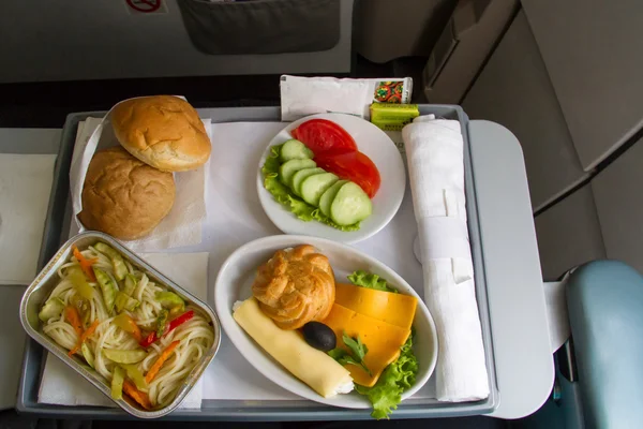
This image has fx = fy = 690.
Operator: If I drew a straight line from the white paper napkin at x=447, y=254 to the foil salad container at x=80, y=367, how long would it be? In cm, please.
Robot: Somewhere around 28 cm.
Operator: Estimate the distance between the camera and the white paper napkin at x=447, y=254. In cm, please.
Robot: About 53 cm from the camera.
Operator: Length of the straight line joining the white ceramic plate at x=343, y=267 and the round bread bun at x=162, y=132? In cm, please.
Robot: Approximately 17 cm.
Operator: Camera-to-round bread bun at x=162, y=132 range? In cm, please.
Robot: The depth is 52 cm.
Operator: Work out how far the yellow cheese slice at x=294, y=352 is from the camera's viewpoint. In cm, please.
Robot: I'd estimate 50 cm.
